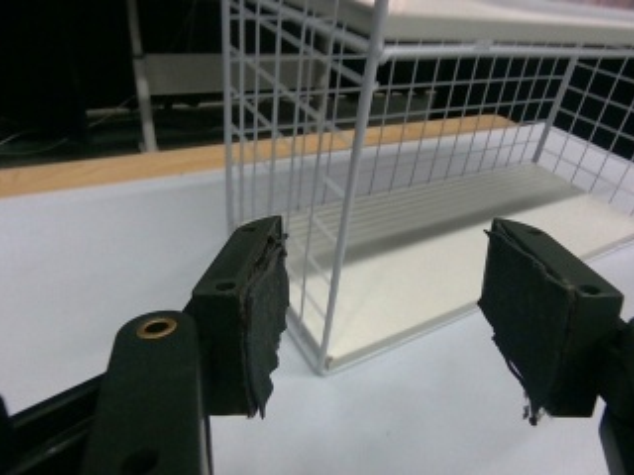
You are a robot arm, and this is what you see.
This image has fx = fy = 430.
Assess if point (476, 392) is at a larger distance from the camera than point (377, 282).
No
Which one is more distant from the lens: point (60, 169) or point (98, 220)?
Point (60, 169) sits farther back.
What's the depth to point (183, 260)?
Point (183, 260) sits about 13 in away.
